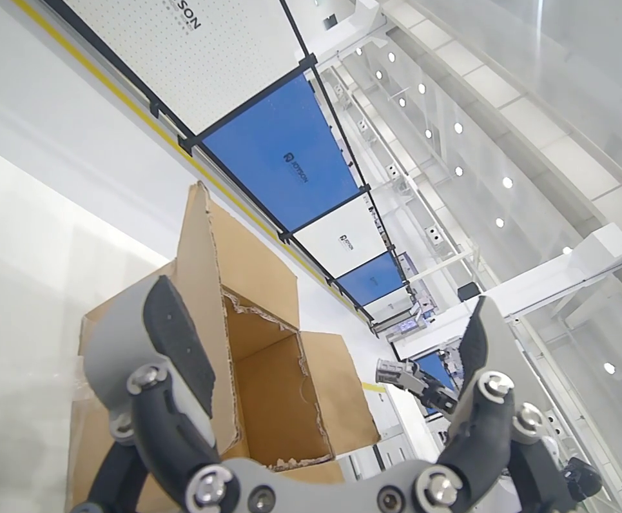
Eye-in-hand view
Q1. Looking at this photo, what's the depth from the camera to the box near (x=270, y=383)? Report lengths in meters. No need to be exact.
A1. About 0.6 m.

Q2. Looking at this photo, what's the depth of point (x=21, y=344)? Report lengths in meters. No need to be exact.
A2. About 0.3 m.

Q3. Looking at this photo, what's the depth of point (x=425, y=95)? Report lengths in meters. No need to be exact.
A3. About 9.8 m.

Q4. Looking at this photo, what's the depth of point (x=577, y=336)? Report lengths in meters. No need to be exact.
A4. About 7.5 m.

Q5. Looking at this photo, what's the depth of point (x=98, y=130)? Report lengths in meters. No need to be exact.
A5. About 1.6 m.

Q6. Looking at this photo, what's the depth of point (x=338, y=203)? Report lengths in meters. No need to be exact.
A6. About 3.4 m.

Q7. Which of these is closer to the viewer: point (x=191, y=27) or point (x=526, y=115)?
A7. Point (x=191, y=27).

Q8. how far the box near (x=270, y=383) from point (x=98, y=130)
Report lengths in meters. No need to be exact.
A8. About 1.7 m.

